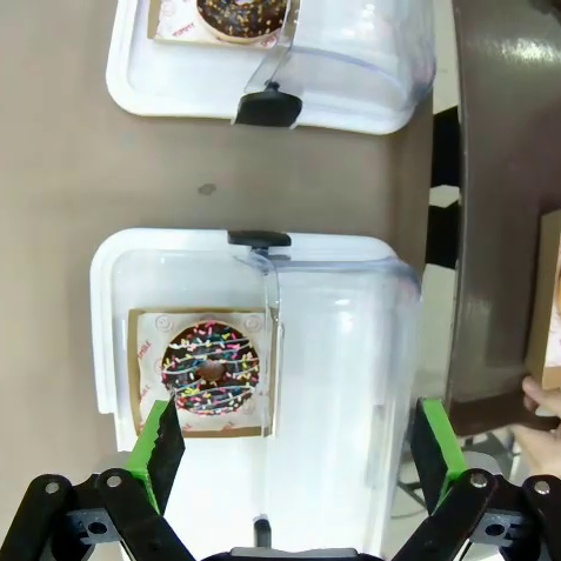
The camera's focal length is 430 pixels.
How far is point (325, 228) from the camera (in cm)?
43.0
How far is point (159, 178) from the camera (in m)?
0.386
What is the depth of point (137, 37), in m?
0.339
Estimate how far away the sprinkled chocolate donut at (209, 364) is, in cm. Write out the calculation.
Real size ≈ 9.0 cm
Opposite edges: (162, 368), (258, 368)
Size in pixels = 258 − 162 = 96 px
Depth = focal length × real size ÷ size in pixels = 430 × 9.0 ÷ 96 = 40.3 cm
